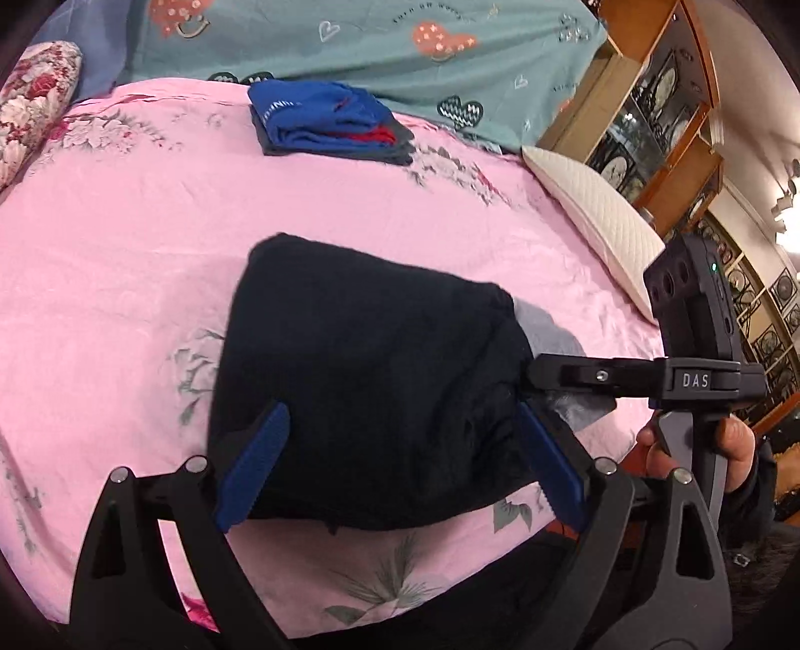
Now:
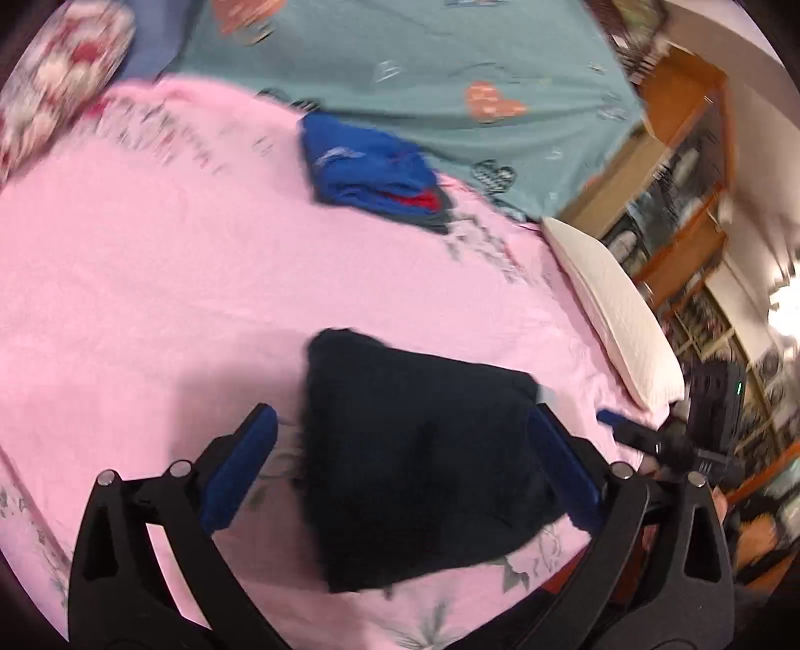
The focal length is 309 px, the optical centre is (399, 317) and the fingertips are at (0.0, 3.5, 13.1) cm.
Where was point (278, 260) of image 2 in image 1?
[229, 205]
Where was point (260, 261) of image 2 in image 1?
[211, 208]
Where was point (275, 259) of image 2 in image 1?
[226, 205]
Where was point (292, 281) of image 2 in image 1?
[242, 220]
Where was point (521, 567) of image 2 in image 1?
[518, 498]
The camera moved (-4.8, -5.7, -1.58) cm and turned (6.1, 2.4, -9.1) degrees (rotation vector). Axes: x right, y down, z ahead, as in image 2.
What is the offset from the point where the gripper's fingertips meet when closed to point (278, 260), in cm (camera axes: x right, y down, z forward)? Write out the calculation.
In image 1: (229, 205)
Lens distortion: too large to triangulate
Depth by eye ≈ 28.9 cm
Right of the camera ≈ -12.1 cm
Down from the camera ≈ -5.7 cm
Offset = (right, down, depth) - fingertips = (-12.1, -5.7, 28.9) - (0.0, 3.5, 13.1) = (-12.1, -9.2, 15.8) cm
If I closed now, would that point be between the fingertips? no
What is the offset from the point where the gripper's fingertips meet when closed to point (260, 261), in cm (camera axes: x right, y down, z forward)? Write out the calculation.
In image 1: (211, 208)
Lens distortion: too large to triangulate
Depth by eye ≈ 27.5 cm
Right of the camera ≈ -13.5 cm
Down from the camera ≈ -5.5 cm
Offset = (right, down, depth) - fingertips = (-13.5, -5.5, 27.5) - (0.0, 3.5, 13.1) = (-13.5, -9.0, 14.4) cm
If I closed now, would that point be between the fingertips? no
